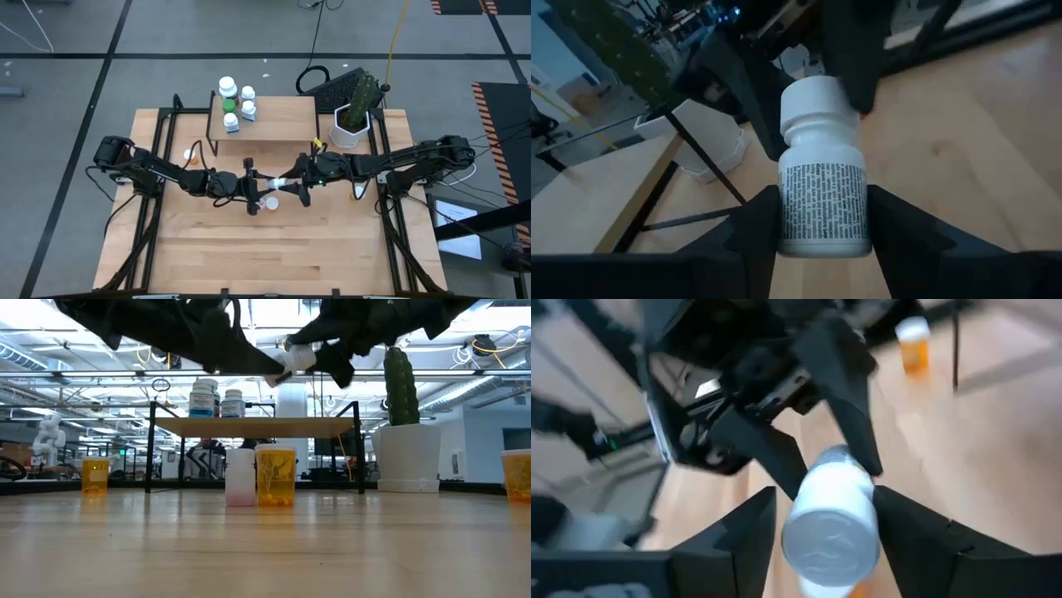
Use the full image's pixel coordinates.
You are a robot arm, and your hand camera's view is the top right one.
true width of the white bottle at (823,183) (millimeters):
32
the white bottle at (823,183) estimated length (millimeters):
66
